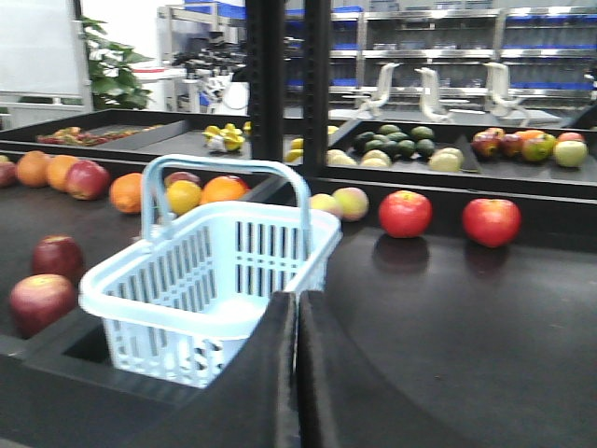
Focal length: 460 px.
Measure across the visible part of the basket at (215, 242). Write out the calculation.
Actual size ≈ 23.3 cm
Edges: (105, 334), (297, 174)
Size in the image = √((297 − 105)² + (334 − 174)²) = 250 px
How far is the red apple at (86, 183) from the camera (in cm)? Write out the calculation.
Actual size ≈ 9.4 cm
Edges: (81, 199), (94, 162)
Size in the image = √((94 − 81)² + (199 − 162)²) = 39 px
Depth = focal length × actual size / size in the image = 460 × 9.4 / 39 = 110.9 cm
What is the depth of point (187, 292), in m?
0.589
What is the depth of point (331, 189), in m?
1.044
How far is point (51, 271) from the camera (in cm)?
68.8
